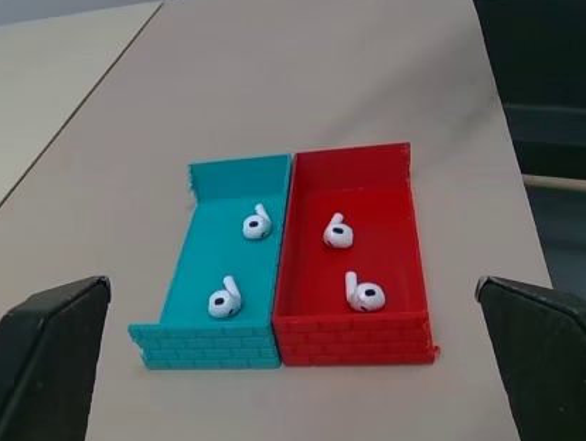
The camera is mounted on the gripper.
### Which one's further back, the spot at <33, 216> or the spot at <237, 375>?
The spot at <33, 216>

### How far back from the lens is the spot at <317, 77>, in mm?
514 millimetres

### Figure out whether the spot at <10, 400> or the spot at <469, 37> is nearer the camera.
The spot at <10, 400>

